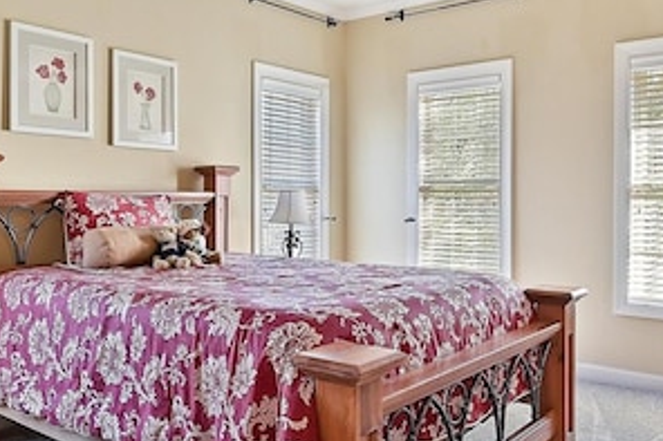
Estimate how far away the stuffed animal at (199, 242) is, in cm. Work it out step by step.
Endpoints: (198, 219), (198, 267)
Physical size ≈ 26.2 cm
Size in the image = 267 - 219 = 48 px
Focal length ≈ 680 px
Depth = focal length × physical size / size in the image = 680 × 26.2 / 48 = 371.2 cm
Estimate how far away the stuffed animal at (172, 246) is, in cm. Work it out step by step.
Endpoints: (172, 227), (172, 268)
Physical size ≈ 21.2 cm
Size in the image = 268 - 227 = 41 px
Depth = focal length × physical size / size in the image = 680 × 21.2 / 41 = 351.6 cm
